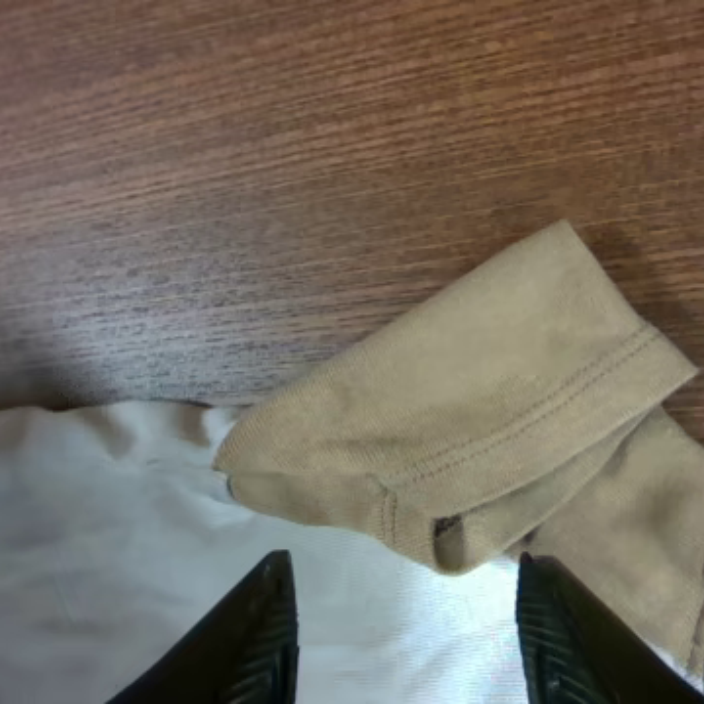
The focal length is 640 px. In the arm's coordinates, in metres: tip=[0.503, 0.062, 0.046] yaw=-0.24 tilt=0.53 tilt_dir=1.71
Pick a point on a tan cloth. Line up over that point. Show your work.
Tan cloth: at (474, 440)
Going straight down, the gripper lands at: (467, 519)
Error right in the image ≈ 0.002 m
Error up in the image ≈ 0.017 m
Image right, in the arm's axes = (cos(yaw), sin(yaw)) = (cos(-0.24), sin(-0.24)) = (0.971, -0.238)
Image up, in the arm's axes = (-sin(yaw), cos(yaw)) = (0.238, 0.971)
Move = error right · image right + error up · image up = 0.002 · (0.971, -0.238) + 0.017 · (0.238, 0.971) = (0.006, 0.016) m
New position = tip + move = (0.503, 0.062) + (0.006, 0.016) = (0.509, 0.078) m
Length of the move = √(0.006² + 0.016²) = 0.017 m
Lined up before moving (within 0.02 m)? 0.017 < 0.02, so yes
